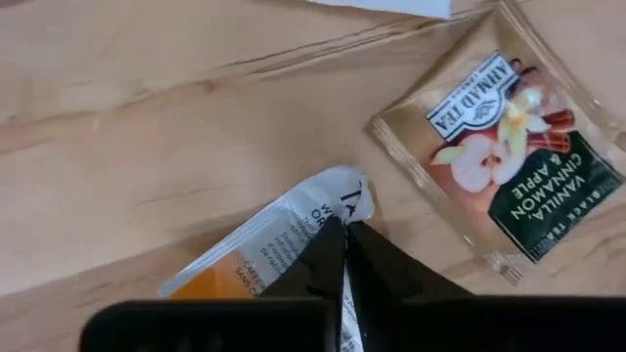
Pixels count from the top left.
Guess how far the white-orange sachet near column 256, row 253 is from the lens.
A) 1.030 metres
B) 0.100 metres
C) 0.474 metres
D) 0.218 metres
B) 0.100 metres
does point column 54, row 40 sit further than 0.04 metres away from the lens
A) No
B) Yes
B) Yes
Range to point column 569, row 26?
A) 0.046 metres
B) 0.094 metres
B) 0.094 metres
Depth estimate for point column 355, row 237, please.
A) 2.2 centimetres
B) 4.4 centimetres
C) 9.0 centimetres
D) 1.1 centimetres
C) 9.0 centimetres
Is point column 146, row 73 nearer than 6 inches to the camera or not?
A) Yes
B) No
A) Yes
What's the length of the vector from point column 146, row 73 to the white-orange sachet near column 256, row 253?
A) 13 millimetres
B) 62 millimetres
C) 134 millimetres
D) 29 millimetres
B) 62 millimetres
